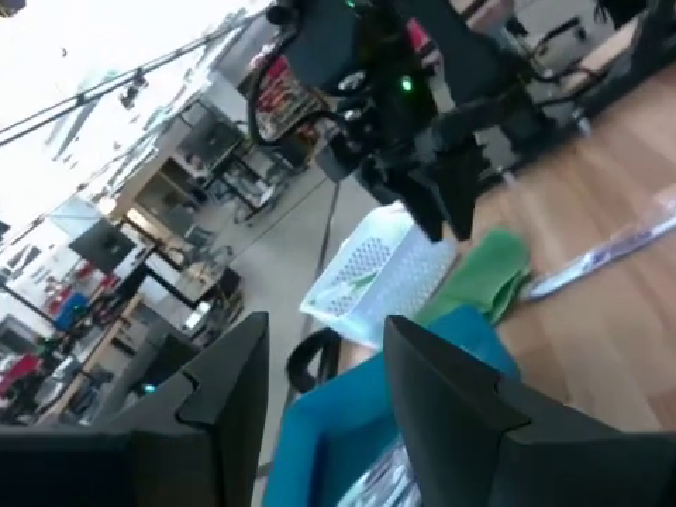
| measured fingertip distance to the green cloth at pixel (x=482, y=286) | 17 inches |
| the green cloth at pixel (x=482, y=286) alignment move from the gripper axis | right: 8 inches, down: 6 inches |
